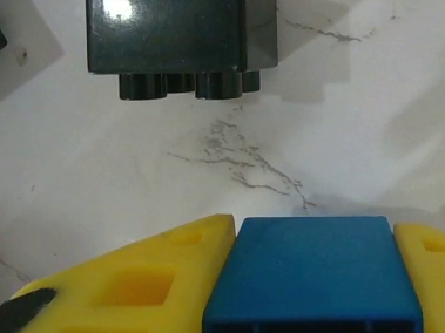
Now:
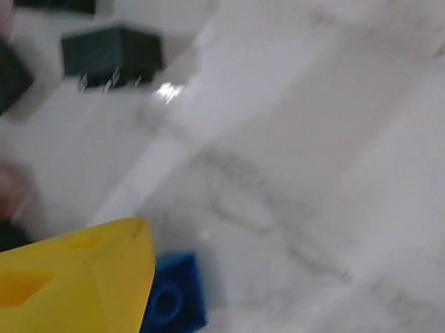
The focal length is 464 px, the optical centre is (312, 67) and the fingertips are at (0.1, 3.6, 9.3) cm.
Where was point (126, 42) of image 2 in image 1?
[244, 7]
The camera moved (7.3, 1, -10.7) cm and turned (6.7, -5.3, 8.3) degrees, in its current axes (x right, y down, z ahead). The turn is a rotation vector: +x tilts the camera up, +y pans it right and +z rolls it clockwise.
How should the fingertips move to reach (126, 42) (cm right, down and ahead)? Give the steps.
In image 1: (244, 7)
Lens distortion: small
With the camera's turn undone = (244, 7) rotated by (-6.7, 5.3, -8.3) degrees = (284, 69)
Shift in x = 284 - 126 = 158 px
Pixels from centre = 284 - 312 = -28 px
Depth = (focal length * move right - pixels from centre * move ahead) / shift = (464 * 7.3 - (-28) * (-10.7)) / 158 = (3387.2 - 299.6) / 158 = 3087.6 / 158 = 19.5 cm
Right of the camera = (x - centre x) * depth / focal length = (126 - 312) * 19.5 / 464 = -7.8 cm
Down from the camera = (y - centre y) * depth / focal length = (42 - 67) * 19.5 / 464 = -1.1 cm
From the fingertips = (right, down, depth) - fingertips = (-7.8, -1.1, 19.5) - (0.1, 3.6, 9.3) = (-7.9, -4.7, 10.2) cm
Between the fingers? no
